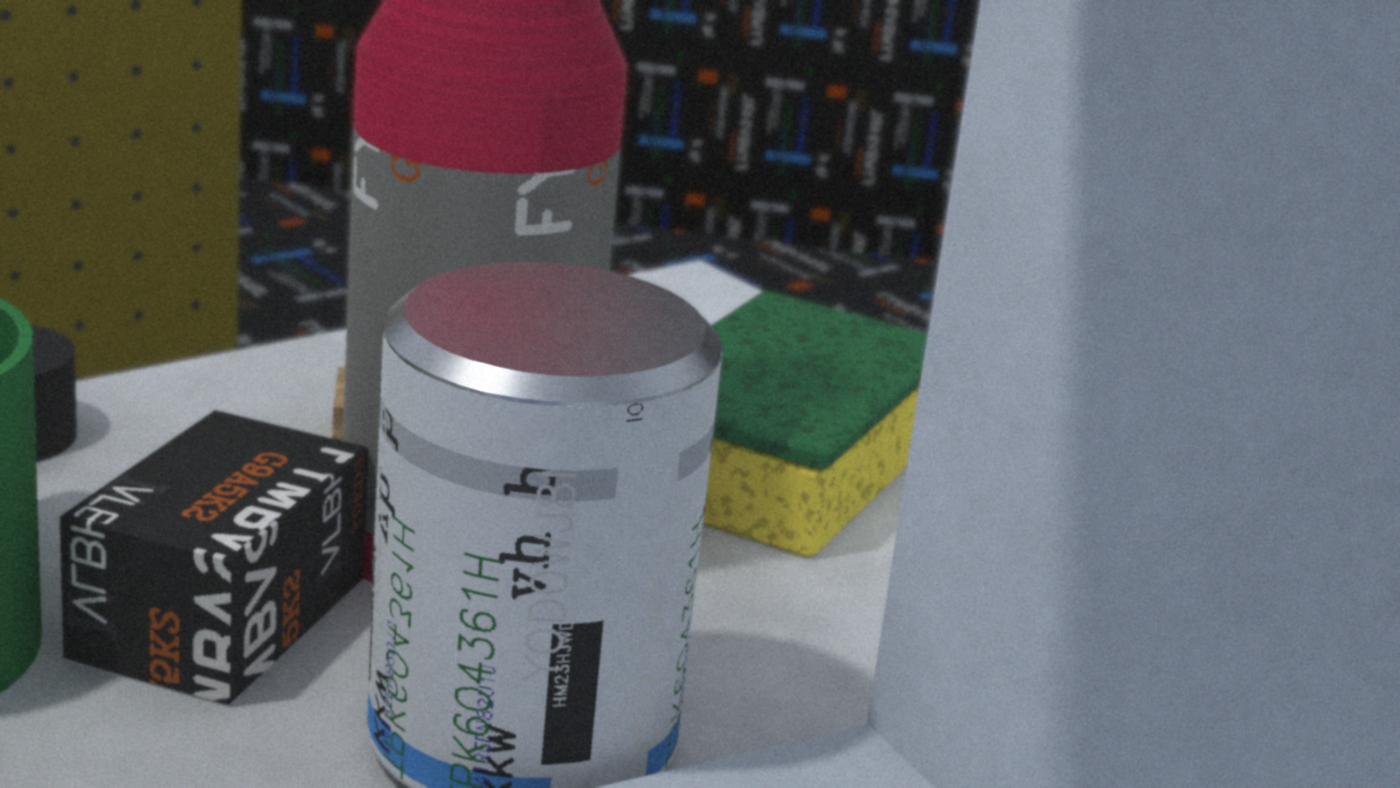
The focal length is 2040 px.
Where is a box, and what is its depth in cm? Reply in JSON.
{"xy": [213, 554], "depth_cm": 47.5}
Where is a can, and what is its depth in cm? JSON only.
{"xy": [537, 526], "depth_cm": 42.5}
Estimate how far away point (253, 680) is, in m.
0.499
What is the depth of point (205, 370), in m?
0.667
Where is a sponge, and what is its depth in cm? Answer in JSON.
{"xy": [807, 419], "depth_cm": 59.4}
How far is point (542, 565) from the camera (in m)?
0.428
